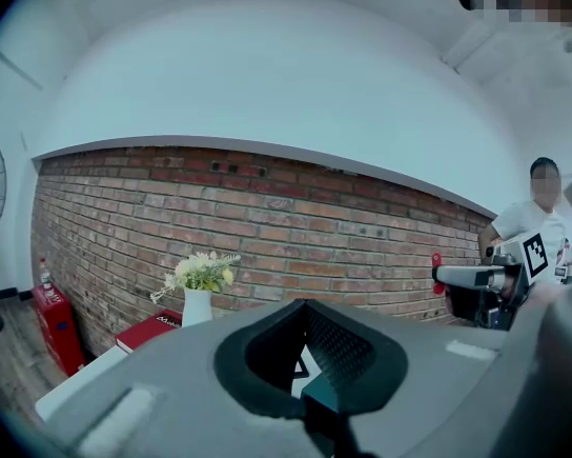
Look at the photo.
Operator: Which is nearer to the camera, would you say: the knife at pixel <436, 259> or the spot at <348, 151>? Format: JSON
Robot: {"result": "knife at pixel <436, 259>"}
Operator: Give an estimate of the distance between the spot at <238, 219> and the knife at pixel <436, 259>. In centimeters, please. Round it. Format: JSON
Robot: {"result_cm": 59}
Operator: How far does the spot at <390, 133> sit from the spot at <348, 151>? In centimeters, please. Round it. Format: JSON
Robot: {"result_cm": 23}
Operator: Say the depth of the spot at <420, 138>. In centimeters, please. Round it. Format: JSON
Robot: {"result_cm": 50}
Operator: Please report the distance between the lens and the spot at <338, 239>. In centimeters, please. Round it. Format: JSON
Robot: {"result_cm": 61}
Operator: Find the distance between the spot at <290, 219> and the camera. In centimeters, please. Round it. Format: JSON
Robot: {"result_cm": 61}
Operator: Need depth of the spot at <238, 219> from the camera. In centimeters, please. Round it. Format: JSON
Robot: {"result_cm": 60}
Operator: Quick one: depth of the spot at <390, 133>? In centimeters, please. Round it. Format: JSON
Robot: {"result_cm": 49}
